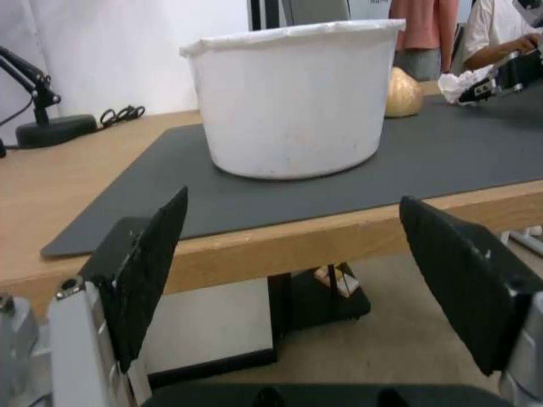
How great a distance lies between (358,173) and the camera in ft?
0.819

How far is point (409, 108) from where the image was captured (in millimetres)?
409

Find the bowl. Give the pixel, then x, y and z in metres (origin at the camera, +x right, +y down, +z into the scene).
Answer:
(294, 96), at (0.019, -0.063, 0.214)

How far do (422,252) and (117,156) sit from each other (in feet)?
1.371

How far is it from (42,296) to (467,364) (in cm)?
125.3

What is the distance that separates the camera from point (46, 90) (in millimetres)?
577

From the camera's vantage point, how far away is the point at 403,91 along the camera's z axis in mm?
405

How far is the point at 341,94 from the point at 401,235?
3.72 inches

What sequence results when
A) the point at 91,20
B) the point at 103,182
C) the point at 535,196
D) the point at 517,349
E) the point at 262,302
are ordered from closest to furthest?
the point at 517,349 < the point at 535,196 < the point at 103,182 < the point at 91,20 < the point at 262,302

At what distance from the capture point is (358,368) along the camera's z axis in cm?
102.5

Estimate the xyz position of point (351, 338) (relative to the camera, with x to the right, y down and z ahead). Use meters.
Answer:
(0.335, 0.419, 1.131)

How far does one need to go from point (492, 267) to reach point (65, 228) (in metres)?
0.258

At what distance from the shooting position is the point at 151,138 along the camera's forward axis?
48.6 cm

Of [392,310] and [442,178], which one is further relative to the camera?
[392,310]

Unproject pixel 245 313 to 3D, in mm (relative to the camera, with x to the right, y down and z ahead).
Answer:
(-90, 303, 1013)

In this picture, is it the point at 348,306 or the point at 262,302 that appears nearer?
the point at 262,302

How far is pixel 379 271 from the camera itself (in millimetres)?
1452

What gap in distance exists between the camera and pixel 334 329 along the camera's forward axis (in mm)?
1177
